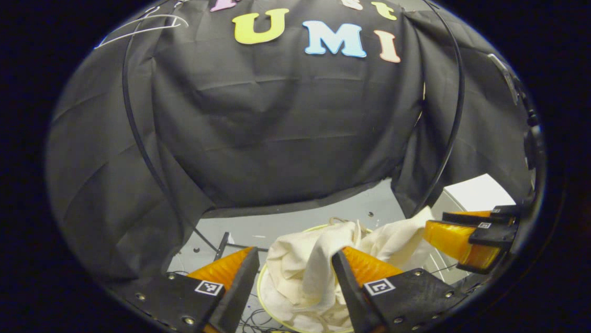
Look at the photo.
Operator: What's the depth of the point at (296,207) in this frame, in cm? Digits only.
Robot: 115.9
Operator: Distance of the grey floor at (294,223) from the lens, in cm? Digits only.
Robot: 107.0
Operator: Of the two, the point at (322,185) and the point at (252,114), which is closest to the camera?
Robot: point at (252,114)
